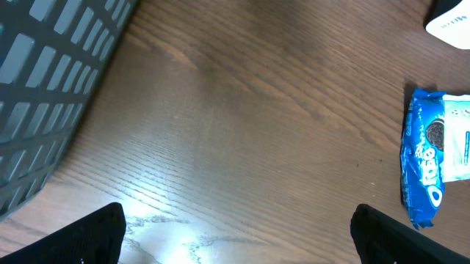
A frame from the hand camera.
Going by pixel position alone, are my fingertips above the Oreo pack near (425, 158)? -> No.
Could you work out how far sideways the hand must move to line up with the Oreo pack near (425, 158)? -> 26.9 centimeters right, roughly.
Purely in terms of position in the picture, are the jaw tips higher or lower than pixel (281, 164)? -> The jaw tips are lower in the picture.
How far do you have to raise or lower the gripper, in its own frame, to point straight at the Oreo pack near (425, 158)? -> Go 10.9 centimeters down.
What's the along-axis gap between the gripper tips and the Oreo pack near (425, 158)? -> Estimated 21.5 centimeters.
